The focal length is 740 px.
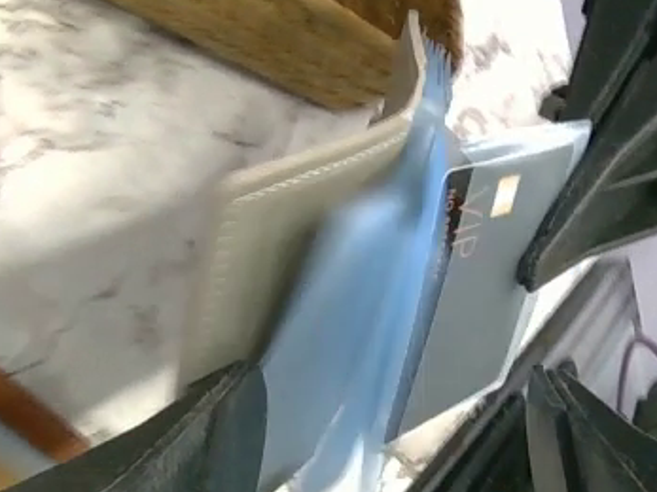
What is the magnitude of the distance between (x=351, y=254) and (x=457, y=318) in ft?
0.186

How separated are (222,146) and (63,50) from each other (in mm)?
70

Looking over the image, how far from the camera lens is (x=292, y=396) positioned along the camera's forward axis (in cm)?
16.1

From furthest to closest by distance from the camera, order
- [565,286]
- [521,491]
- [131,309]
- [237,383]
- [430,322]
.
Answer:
[565,286]
[521,491]
[131,309]
[430,322]
[237,383]

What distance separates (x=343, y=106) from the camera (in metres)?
0.346

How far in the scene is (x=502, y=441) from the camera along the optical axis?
0.467 m

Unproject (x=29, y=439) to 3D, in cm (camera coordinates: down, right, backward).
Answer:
(5.4, -8.2, -21.4)

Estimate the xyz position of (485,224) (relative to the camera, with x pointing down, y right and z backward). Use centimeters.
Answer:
(-0.5, 3.9, -18.2)

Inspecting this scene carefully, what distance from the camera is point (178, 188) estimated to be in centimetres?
28.0

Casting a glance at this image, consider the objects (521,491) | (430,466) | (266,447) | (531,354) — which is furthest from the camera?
(531,354)

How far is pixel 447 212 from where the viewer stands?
16.8 cm

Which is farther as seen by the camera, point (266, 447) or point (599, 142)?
point (599, 142)

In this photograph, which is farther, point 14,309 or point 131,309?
point 131,309

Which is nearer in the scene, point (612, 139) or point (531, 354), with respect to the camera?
point (612, 139)

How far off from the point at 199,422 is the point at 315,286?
0.042 metres

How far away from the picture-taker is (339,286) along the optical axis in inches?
5.98

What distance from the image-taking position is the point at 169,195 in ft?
0.905

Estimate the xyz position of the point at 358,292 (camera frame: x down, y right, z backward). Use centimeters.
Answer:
(1.0, 0.7, -15.7)

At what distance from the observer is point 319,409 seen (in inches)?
6.66

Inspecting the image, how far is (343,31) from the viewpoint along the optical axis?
276 mm

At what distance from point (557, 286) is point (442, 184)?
458 mm

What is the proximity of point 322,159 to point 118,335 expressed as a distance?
13.9 cm

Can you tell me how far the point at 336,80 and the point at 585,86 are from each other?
0.417 ft
